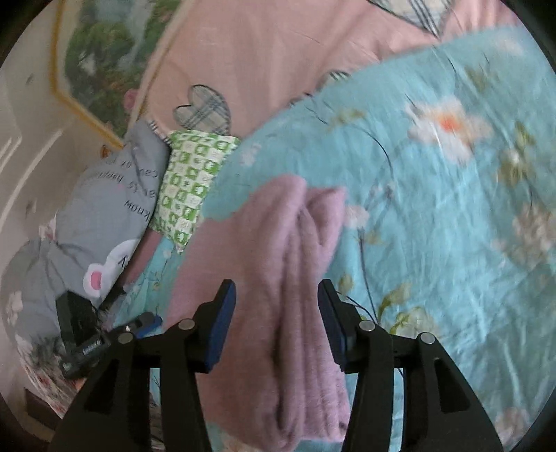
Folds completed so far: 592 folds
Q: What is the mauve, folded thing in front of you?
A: It is a piece of cloth, possibly a garment.
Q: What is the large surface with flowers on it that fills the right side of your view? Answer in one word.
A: Bedsheet
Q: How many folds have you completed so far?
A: I have completed 592 folds so far.
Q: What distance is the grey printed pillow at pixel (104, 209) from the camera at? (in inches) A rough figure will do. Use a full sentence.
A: In this image, the depth of the grey printed pillow at pixel (104, 209) is roughly 19 inches.
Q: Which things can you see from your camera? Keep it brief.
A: Folded mauve cloth, floral bedsheet, pillows, black gripper fingers
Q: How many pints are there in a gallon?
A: Eight pints
